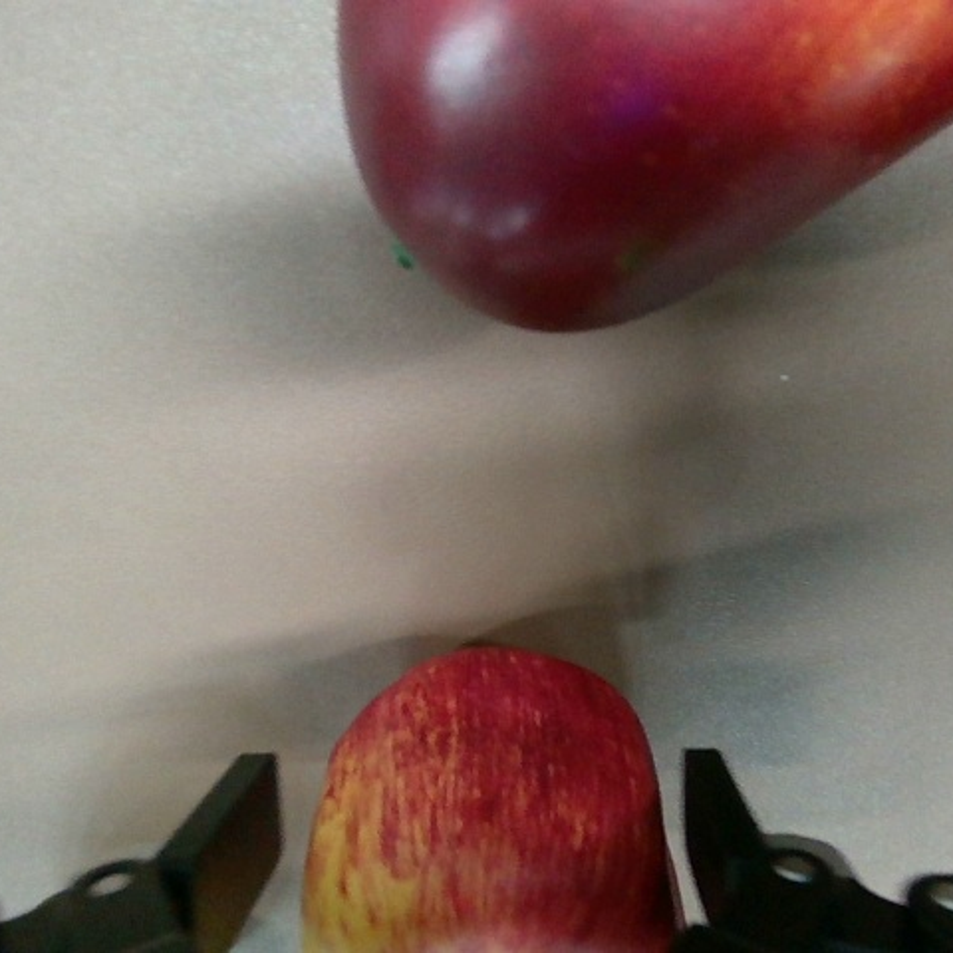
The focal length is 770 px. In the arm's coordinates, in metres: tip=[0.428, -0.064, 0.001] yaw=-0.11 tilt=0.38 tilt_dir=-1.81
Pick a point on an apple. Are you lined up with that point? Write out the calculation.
Apple: at (489, 818)
Where the gripper would land: (488, 738)
Offset right in the picture ≈ 0.006 m
Offset up in the picture ≈ 0.033 m, ignoring height (the point only appears below the landing spot because of the viewpoint)
Picture right, in the arm's axes = (cos(yaw), sin(yaw)) = (cos(-0.11), sin(-0.11)) = (0.994, -0.110)
Picture up, in the arm's axes = (-sin(yaw), cos(yaw)) = (0.110, 0.994)
Move = offset right × picture right + offset up × picture up = 0.006 × (0.994, -0.110) + 0.033 × (0.110, 0.994) = (0.010, 0.032) m
New position = tip + move = (0.428, -0.064) + (0.010, 0.032) = (0.438, -0.032) m
Length of the move = √(0.010² + 0.032²) = 0.034 m
Lined up (within 0.02 m)? 0.034 ≥ 0.02, so no
